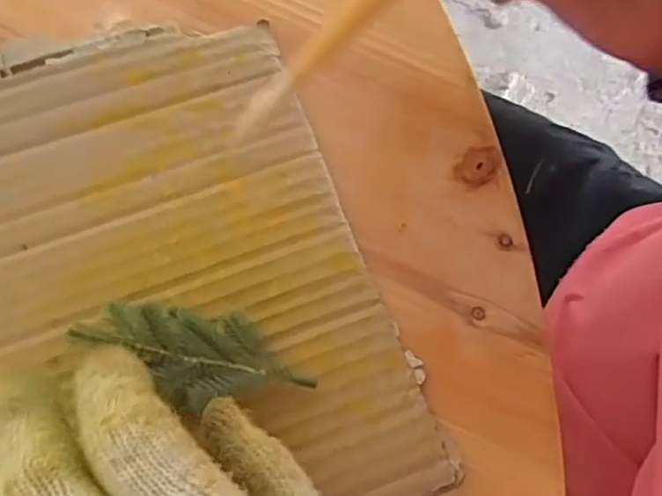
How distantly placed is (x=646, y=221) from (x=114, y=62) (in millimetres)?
369

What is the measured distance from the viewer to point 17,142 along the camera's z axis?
0.914 feet

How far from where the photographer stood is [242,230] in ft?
0.896

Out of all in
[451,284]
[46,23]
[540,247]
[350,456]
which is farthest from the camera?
[540,247]

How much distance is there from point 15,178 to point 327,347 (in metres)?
0.155

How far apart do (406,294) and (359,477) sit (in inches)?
3.06

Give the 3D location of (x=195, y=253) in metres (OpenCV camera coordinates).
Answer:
(-0.058, 0.002, 0.270)

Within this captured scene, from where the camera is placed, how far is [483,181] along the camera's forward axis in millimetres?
288

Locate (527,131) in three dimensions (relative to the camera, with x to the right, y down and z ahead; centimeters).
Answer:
(17.8, -10.6, 56.9)

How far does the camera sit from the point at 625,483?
13.14 inches

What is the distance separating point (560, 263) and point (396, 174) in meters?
0.270

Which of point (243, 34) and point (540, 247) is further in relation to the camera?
point (540, 247)

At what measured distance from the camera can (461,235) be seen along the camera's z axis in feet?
0.920

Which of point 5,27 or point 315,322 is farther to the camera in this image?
point 5,27

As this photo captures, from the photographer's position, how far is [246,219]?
10.81 inches

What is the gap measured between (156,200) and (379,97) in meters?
0.114

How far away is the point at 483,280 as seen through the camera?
0.901 feet

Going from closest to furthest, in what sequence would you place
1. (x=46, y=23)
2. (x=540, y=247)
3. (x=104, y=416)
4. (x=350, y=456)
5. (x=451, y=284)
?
(x=104, y=416)
(x=350, y=456)
(x=451, y=284)
(x=46, y=23)
(x=540, y=247)

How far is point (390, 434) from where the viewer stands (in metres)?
0.249

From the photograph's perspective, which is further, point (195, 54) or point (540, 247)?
point (540, 247)

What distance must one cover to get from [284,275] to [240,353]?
1.56 inches

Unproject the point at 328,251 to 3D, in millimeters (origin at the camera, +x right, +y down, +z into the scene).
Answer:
(-1, 2, 272)

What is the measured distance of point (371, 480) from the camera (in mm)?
244
